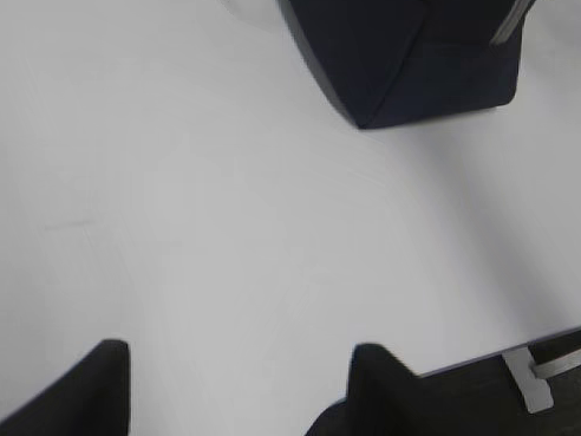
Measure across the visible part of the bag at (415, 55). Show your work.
Real span ≈ 16.5 cm
Edge pixels: (305, 55), (519, 55)
Span in pixels = 519 - 305 = 214 px
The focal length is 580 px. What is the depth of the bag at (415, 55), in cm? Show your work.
Depth = focal length × real span / span in pixels = 580 × 16.5 / 214 = 44.7 cm
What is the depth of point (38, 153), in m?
0.403
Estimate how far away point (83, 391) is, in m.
0.091
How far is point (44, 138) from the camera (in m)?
0.410
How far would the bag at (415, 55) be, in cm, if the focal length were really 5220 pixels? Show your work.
Depth = focal length × real span / span in pixels = 5220 × 16.5 / 214 = 402.5 cm
